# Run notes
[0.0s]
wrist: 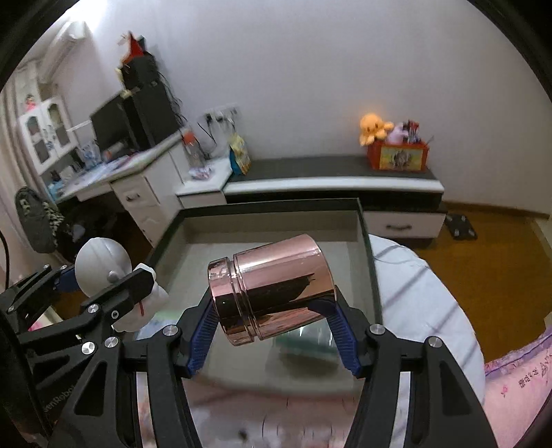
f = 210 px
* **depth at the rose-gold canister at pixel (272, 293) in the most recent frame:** 7.8 cm
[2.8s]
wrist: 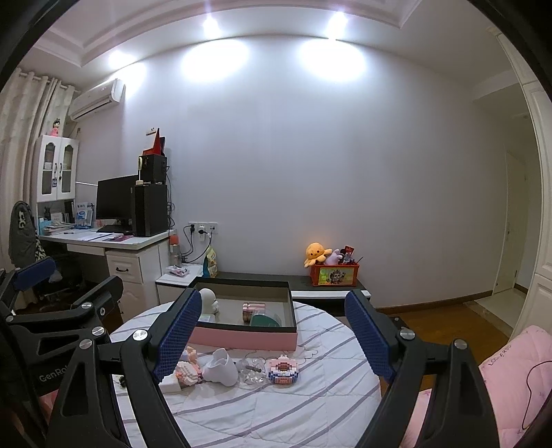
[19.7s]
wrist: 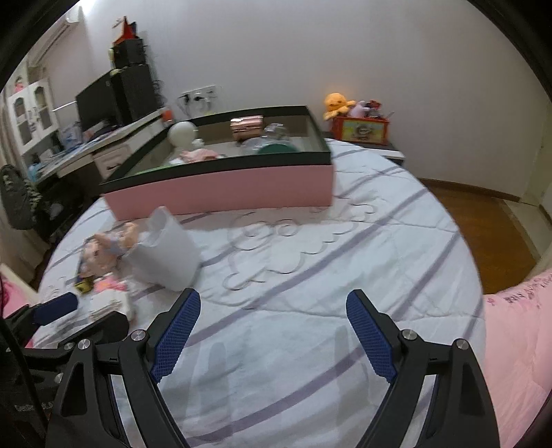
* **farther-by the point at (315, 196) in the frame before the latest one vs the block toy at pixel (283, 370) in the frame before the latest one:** 119.2 cm
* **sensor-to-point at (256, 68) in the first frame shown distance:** 86.4 cm
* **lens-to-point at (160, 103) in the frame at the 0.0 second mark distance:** 91.3 cm
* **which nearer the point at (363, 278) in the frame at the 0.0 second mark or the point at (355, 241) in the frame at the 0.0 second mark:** The point at (363, 278) in the frame at the 0.0 second mark
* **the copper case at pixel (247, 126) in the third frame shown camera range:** 31.7 cm
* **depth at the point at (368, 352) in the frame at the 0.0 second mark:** 6.4 cm
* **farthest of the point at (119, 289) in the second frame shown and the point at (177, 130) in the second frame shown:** The point at (177, 130) in the second frame shown
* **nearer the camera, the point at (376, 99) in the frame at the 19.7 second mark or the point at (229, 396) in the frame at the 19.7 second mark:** The point at (229, 396) in the frame at the 19.7 second mark
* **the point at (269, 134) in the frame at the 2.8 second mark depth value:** 142.7 cm
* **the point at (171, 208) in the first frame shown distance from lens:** 106.6 cm
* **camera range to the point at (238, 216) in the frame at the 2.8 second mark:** 153.5 cm
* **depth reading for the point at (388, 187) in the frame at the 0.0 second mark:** 85.6 cm
